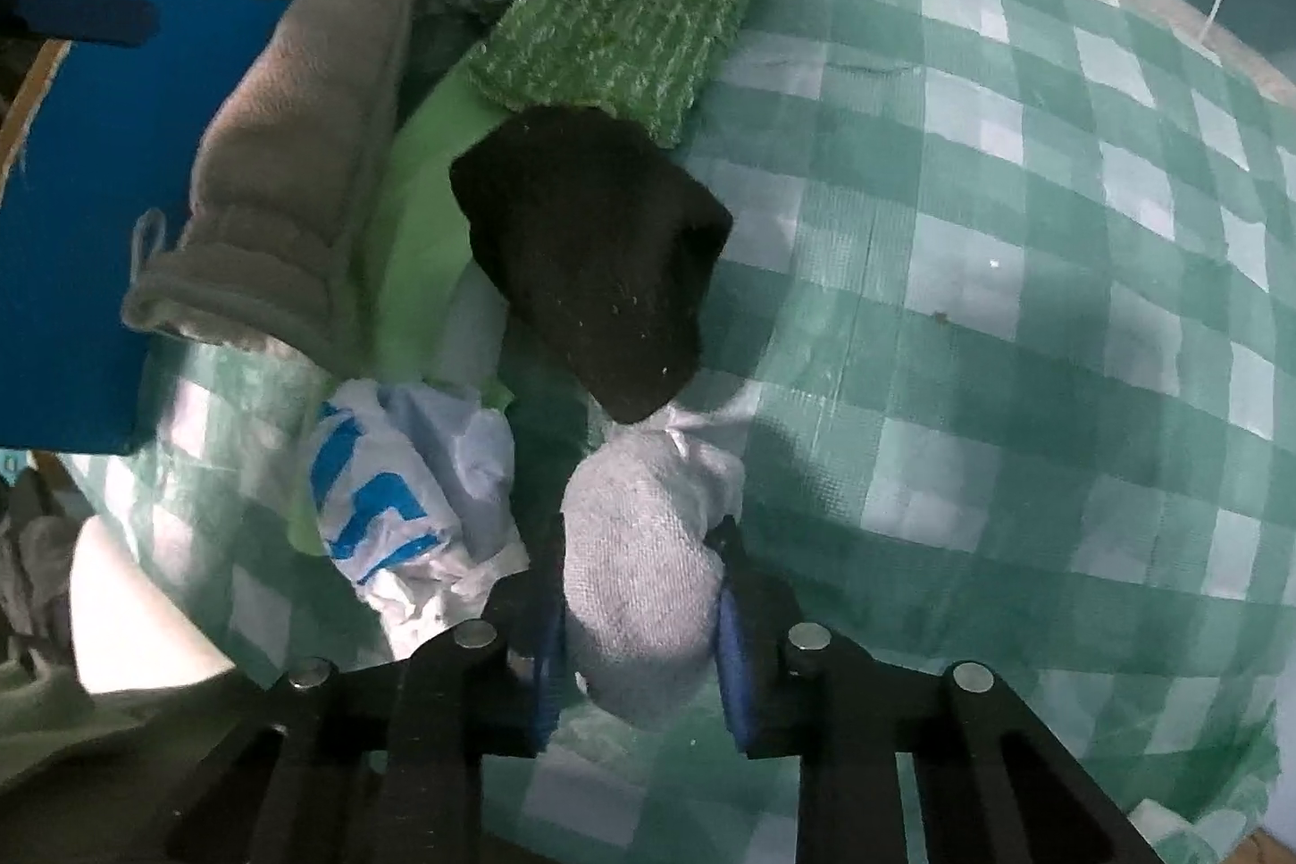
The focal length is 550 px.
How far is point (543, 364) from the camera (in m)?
0.154
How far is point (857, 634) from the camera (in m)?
0.129
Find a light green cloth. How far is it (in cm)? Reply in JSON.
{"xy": [425, 190], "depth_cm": 15.8}
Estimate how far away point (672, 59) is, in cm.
14.6
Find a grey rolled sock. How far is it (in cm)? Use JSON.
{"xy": [639, 574], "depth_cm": 9.3}
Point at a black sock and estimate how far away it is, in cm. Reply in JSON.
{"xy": [595, 244], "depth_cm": 10.7}
